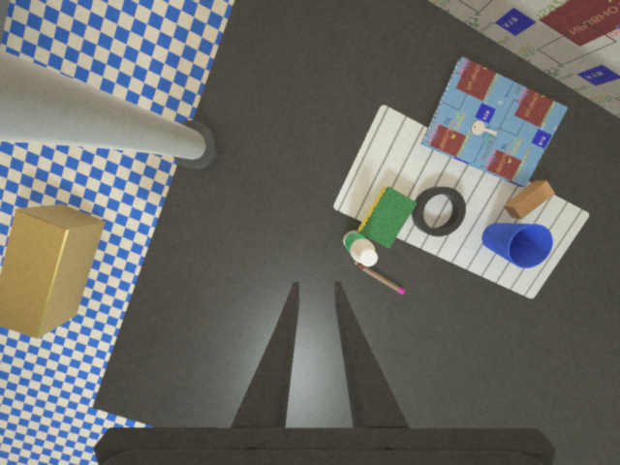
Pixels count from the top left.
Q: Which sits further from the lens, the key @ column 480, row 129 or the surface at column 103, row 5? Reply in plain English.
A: The surface at column 103, row 5, I'd say.
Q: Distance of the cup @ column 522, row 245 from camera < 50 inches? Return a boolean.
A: true
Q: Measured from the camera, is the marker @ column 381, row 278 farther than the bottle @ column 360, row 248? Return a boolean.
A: true
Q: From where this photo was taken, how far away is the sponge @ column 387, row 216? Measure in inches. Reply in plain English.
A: I'd estimate 20.3 inches.
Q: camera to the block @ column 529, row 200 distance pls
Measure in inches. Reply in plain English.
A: About 20.7 inches from the camera.
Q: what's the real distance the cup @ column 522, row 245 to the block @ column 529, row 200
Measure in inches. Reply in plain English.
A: Around 3.8 inches, point to point.
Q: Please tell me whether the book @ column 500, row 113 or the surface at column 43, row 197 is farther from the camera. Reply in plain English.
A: The surface at column 43, row 197 is farther.
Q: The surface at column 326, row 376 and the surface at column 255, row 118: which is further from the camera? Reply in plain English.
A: The surface at column 326, row 376 is further away.
